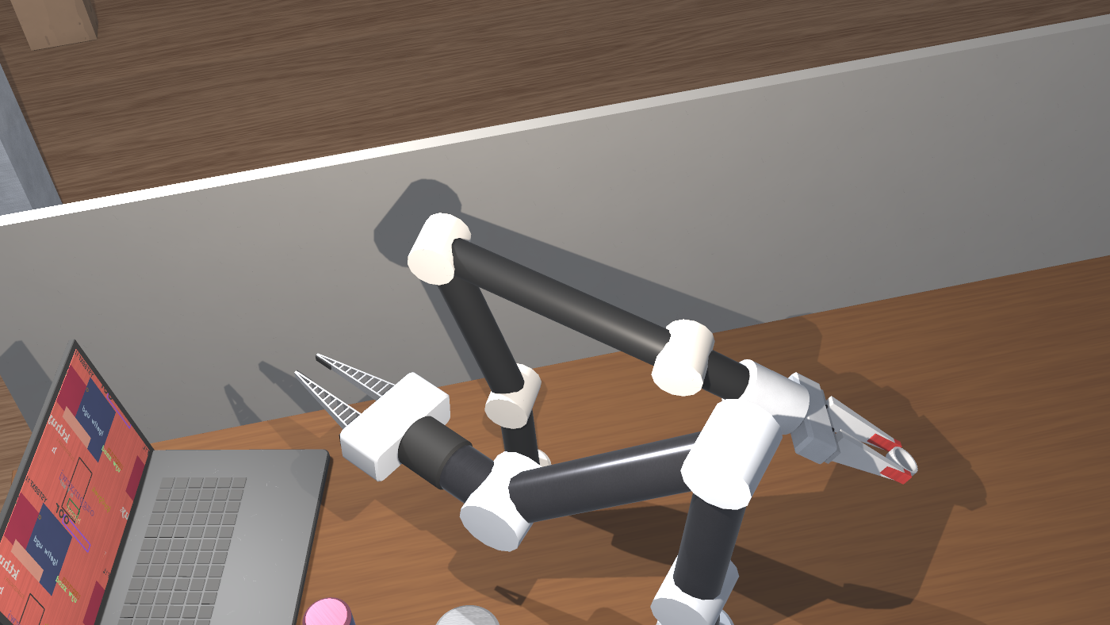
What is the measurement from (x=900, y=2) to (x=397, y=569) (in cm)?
235.7

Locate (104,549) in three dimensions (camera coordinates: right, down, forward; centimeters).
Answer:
(-54.6, 28.6, 168.4)

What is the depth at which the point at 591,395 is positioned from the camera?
6.086 feet

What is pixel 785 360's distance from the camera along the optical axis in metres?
1.872

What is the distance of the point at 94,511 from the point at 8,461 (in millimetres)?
1117

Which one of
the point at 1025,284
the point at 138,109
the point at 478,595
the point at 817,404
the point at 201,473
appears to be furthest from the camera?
the point at 138,109

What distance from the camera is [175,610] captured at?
1656 millimetres

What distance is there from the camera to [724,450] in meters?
1.253

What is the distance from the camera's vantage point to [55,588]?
1.576 m

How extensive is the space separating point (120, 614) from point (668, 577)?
666mm

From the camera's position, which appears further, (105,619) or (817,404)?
(105,619)

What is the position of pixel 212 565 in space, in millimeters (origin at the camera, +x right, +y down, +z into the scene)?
(-418, 309, 1696)

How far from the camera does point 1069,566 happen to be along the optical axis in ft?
5.315

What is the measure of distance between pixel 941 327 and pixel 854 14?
1.767 metres

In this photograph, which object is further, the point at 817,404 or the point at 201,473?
the point at 201,473

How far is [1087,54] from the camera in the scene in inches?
73.62

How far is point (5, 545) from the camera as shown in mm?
1497
